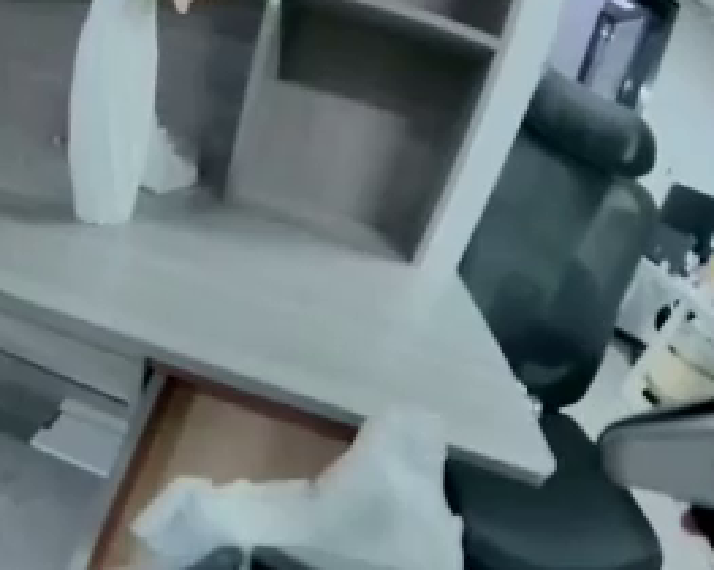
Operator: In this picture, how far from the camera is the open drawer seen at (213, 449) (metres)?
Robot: The camera is 0.334 m from the open drawer seen at (213, 449).
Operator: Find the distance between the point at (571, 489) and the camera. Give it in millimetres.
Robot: Roughly 777 mm.
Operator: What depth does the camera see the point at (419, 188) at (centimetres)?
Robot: It's about 65.2 cm away.
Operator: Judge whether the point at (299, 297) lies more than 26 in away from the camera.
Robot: no
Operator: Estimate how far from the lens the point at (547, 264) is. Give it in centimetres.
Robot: Approximately 98.7 cm.
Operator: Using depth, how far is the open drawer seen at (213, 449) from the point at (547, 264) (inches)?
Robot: The distance is about 35.0 in.
